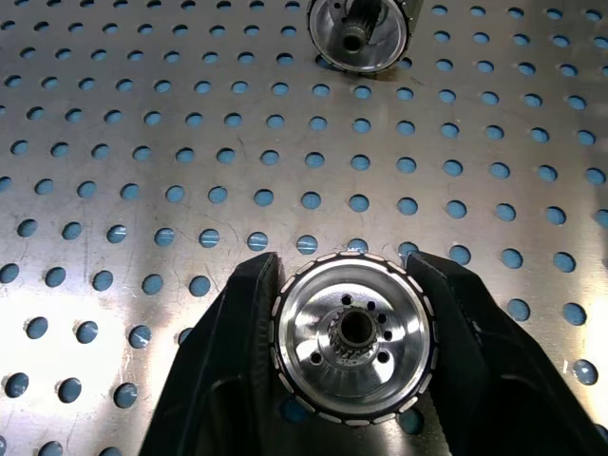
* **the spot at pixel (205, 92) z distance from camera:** 5.8 inches
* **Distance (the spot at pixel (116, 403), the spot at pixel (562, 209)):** 5.9 inches
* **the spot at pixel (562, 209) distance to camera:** 4.9 inches
